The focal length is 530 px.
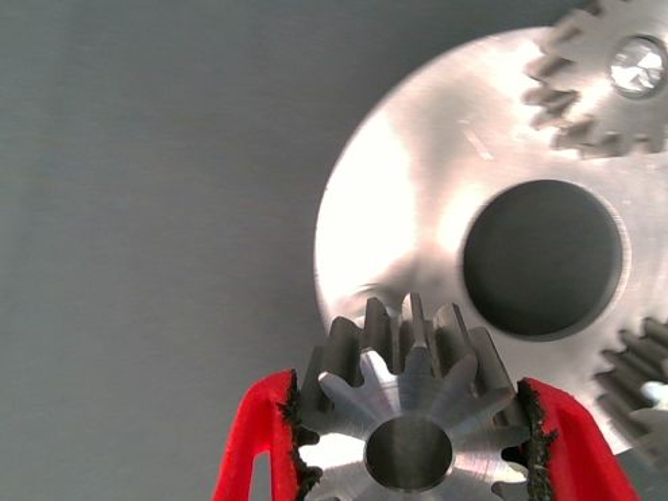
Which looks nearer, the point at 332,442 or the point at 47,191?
the point at 332,442

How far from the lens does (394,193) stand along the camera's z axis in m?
0.155

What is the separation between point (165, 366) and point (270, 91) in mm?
96

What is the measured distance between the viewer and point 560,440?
0.078m

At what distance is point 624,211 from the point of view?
15.1cm

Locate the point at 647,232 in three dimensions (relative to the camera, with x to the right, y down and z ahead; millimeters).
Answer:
(92, -5, 150)

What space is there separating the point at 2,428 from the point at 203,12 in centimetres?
15.6

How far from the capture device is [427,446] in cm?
8.7

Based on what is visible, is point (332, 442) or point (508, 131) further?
point (508, 131)

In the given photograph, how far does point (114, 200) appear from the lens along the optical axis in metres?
0.170

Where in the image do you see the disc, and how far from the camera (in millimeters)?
[413,193], 154 millimeters

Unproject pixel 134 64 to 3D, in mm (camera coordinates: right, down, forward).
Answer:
(-61, -57, 164)

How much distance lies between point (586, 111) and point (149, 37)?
127 mm

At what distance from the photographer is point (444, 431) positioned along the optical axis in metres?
0.086

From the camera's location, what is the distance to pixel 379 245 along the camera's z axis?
0.157 metres

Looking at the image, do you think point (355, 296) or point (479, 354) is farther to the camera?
point (355, 296)

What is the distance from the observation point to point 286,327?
0.171m

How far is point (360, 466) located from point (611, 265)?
0.113 m
